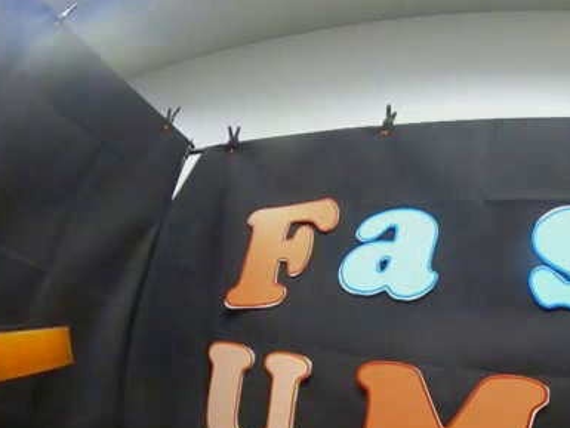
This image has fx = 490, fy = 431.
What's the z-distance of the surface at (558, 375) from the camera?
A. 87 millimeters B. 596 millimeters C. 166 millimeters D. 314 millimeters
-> B.
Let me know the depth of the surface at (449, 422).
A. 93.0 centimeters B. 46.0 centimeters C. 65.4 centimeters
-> C.
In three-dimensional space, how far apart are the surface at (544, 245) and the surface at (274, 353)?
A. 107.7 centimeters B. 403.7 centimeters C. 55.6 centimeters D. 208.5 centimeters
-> C.
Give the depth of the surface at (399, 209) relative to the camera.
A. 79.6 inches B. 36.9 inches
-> B.
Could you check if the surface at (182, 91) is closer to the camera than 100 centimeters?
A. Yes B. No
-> B.
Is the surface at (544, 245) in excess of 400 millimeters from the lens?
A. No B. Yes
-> B.
